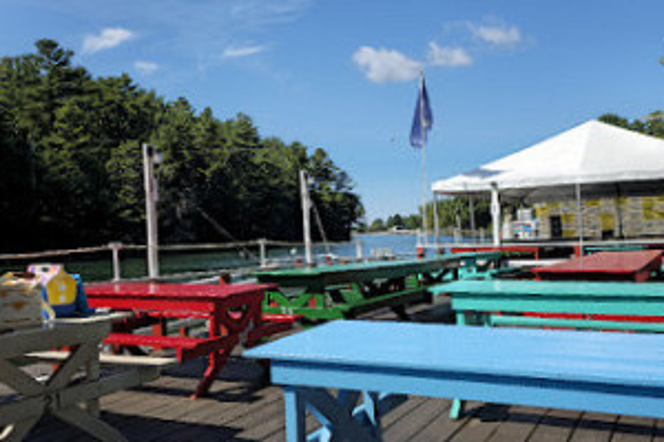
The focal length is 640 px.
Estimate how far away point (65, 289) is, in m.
2.717
